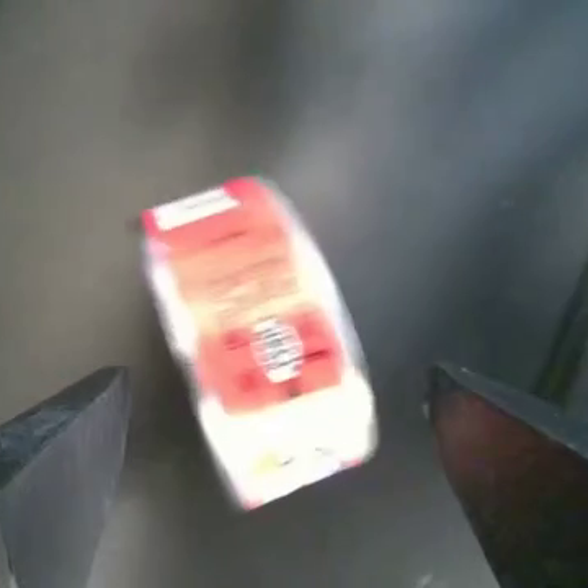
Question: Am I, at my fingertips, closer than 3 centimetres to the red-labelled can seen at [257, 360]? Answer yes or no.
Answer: Yes.

